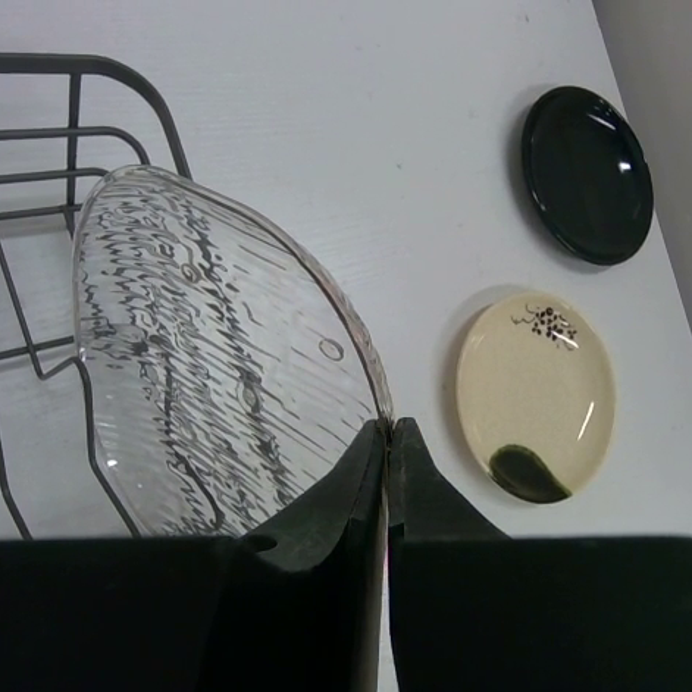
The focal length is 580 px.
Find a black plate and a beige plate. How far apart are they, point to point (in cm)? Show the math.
Black plate: at (588, 177), depth ~ 48.4 cm
Beige plate: at (535, 388), depth ~ 43.0 cm
Difference across the image ~ 18.3 cm
Depth difference = 48.4 - 43.0 = 5.4 cm
Total distance = sqrt(difference across the image**2 + depth difference**2) = sqrt(18.3**2 + 5.4**2) = 19.1 cm
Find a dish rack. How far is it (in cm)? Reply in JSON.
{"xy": [6, 65], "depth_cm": 18.9}
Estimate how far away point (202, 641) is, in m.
0.030
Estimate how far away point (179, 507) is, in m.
0.196
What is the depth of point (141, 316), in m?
0.176
